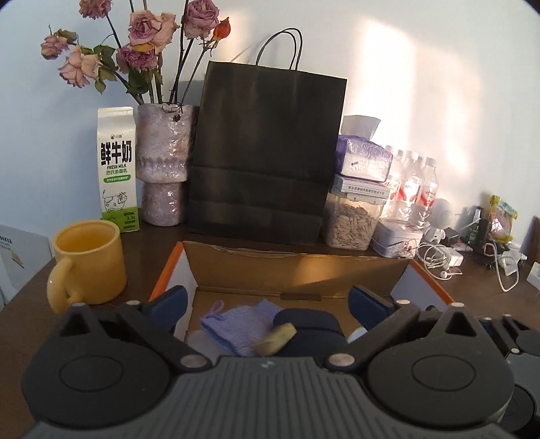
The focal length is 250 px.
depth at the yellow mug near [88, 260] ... 22.8cm
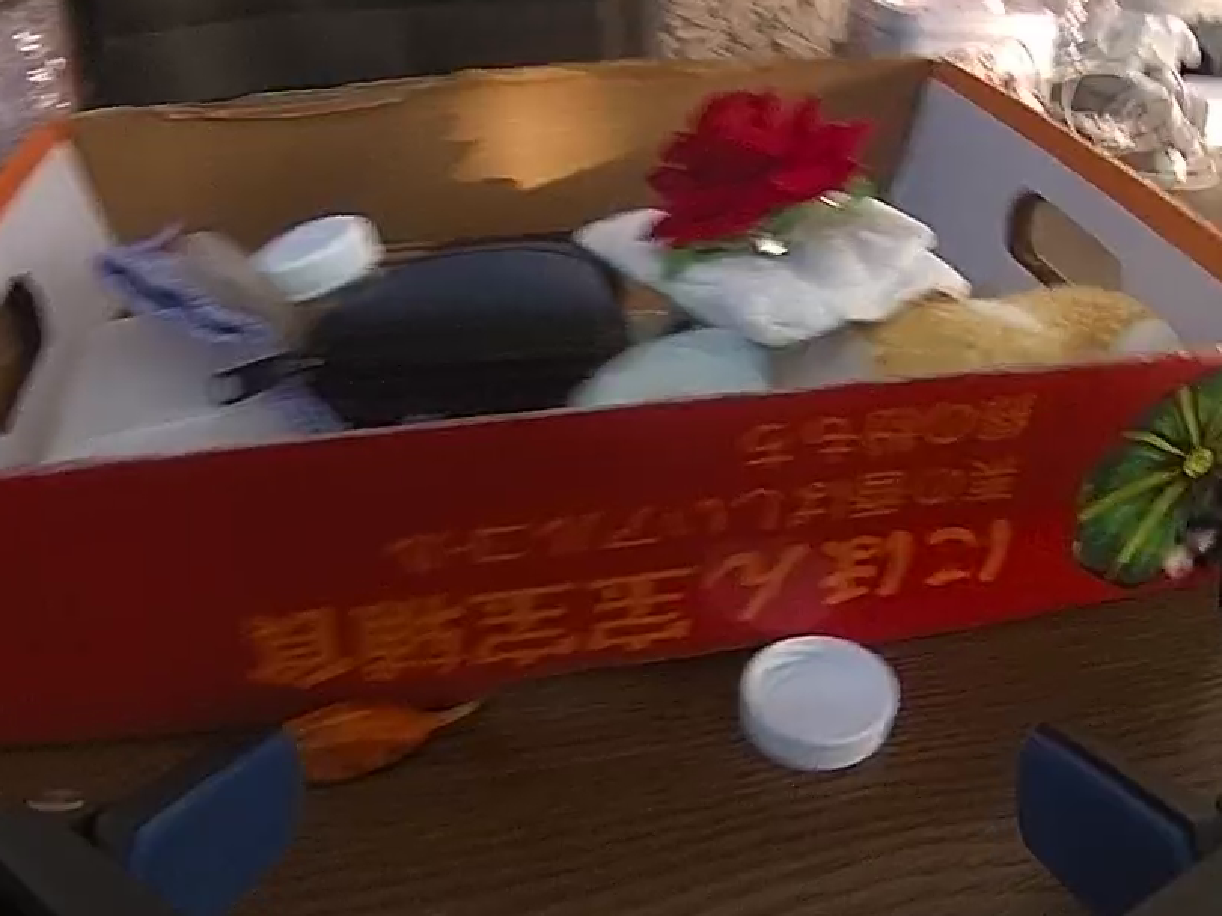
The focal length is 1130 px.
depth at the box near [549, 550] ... 20.1cm
